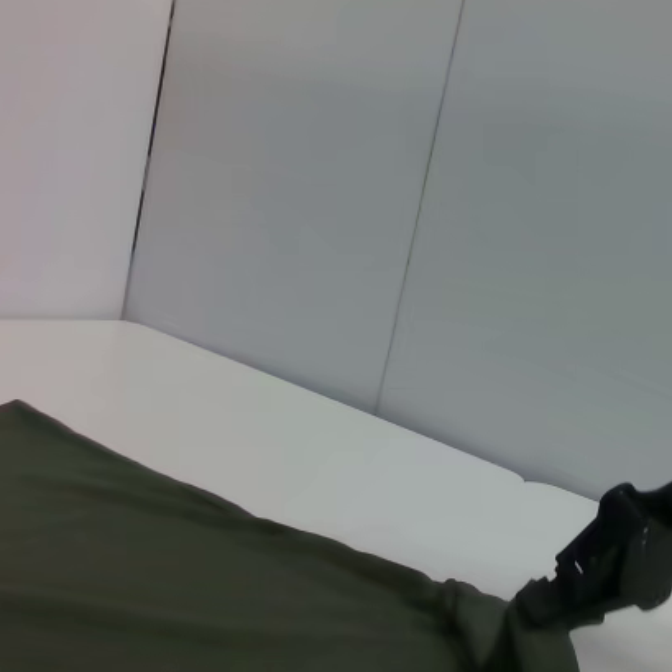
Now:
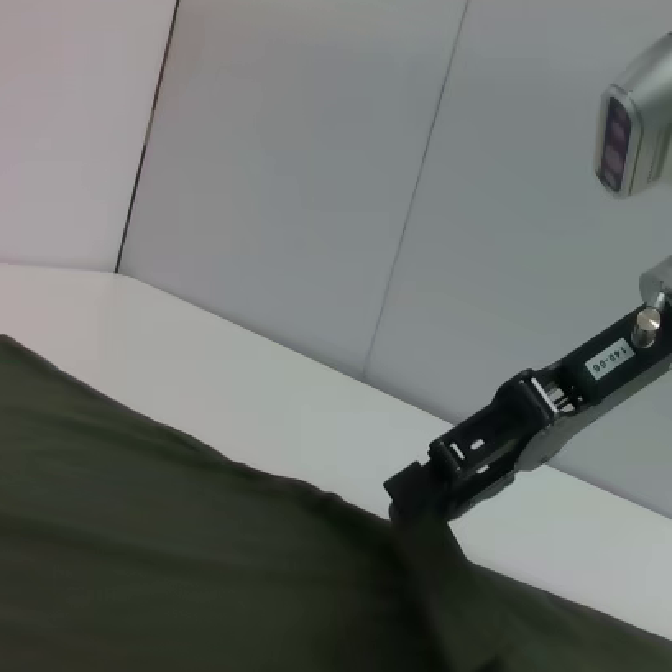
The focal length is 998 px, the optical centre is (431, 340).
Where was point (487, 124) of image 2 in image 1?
[486, 152]
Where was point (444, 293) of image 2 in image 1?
[453, 323]
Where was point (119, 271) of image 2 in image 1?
[125, 317]
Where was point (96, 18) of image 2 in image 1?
[86, 68]
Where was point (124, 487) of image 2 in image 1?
[151, 557]
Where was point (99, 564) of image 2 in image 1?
[135, 646]
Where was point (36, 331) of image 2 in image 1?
[48, 390]
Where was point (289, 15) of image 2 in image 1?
[280, 52]
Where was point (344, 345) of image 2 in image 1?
[355, 380]
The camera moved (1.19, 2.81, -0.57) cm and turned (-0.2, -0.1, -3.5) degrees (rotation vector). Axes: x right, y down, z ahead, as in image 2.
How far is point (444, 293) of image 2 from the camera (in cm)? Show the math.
In image 1: (453, 323)
Lens distortion: small
Corrected for the turn = (453, 323) rotated by (0.2, 0.1, 3.5) degrees = (456, 321)
Shift in y = 321 − 293 = 28 px
Pixels from centre = 321 − 340 = -19 px
Depth = (focal length × move down − pixels from centre × move ahead) / shift = (998 × 2.81 − (-19) × (-0.57)) / 28 = (2804.38 − 10.83) / 28 = 2793.55 / 28 = 99.8 cm
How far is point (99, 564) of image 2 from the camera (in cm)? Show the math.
In image 1: (135, 646)
Lens distortion: small
Corrected for the turn = (135, 646) rotated by (0.2, 0.1, 3.5) degrees = (119, 623)
Shift in y = 623 − 564 = 59 px
Pixels from centre = 623 − 340 = 283 px
Depth = (focal length × move down − pixels from centre × move ahead) / shift = (998 × 2.81 − 283 × (-0.57)) / 59 = (2804.38 − (-161.31)) / 59 = 2965.69 / 59 = 50.3 cm
